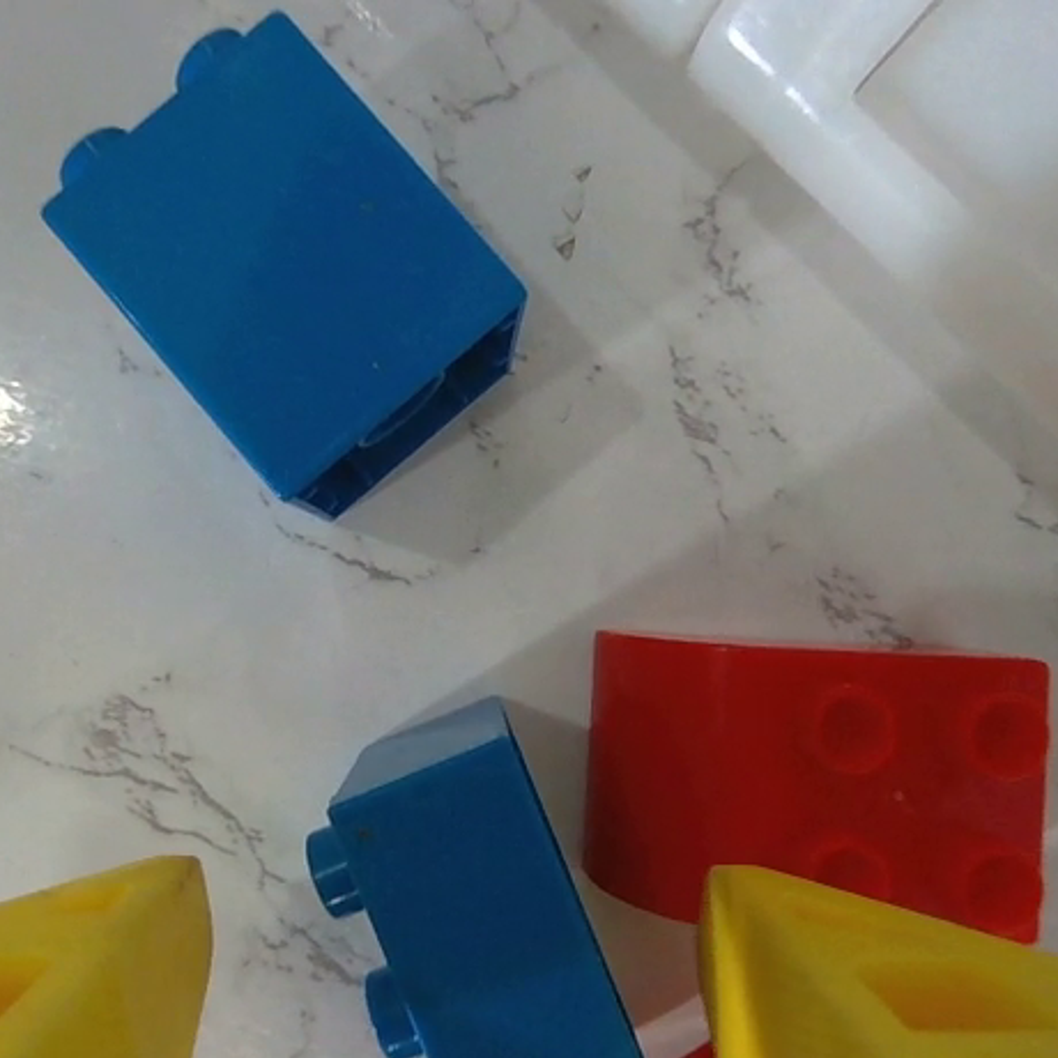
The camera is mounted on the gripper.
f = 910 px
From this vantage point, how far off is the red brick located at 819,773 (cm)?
9.5 cm

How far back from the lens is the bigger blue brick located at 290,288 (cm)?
8.8 cm

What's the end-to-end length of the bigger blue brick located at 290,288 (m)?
0.047 m

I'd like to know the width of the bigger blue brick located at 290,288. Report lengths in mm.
31 mm

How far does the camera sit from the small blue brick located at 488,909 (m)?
0.086 m

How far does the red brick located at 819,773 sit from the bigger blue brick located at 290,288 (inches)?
2.9 in

